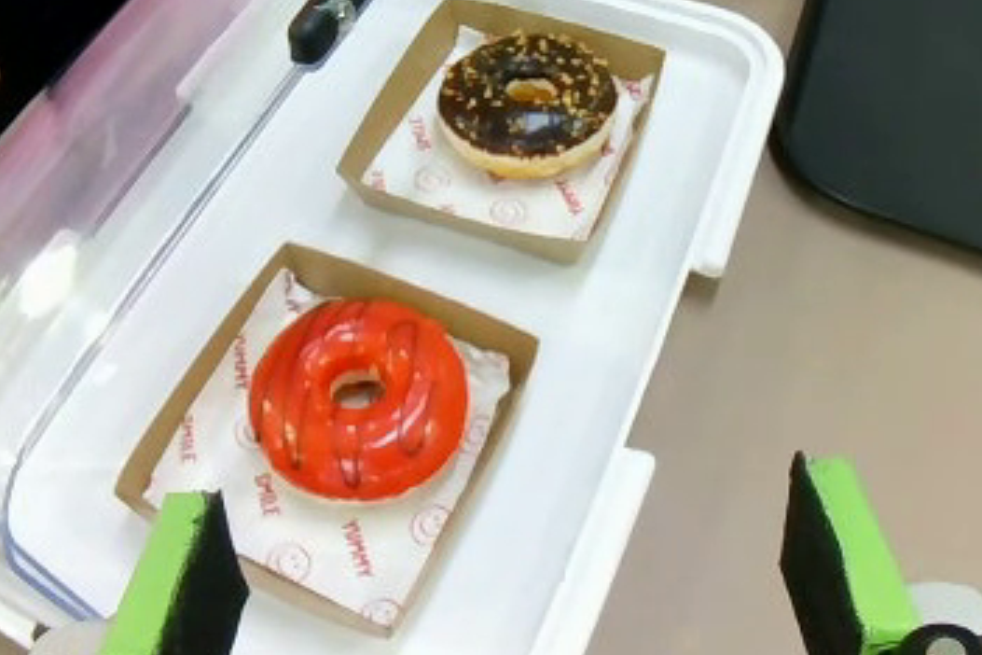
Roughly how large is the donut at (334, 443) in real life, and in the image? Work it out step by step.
Actual size ~ 9.0 cm
Edge pixels: (250, 400), (465, 400)
Apparent size = 465 - 250 = 215 px
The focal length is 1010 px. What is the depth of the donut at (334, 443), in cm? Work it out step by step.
Distance from the camera = focal length * actual size / apparent size = 1010 * 9.0 / 215 = 42.3 cm
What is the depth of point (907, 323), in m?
0.464
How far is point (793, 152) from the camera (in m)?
0.525
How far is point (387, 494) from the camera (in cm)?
39.5
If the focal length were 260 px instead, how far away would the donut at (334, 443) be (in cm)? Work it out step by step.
Distance from the camera = focal length * actual size / apparent size = 260 * 9.0 / 215 = 10.9 cm
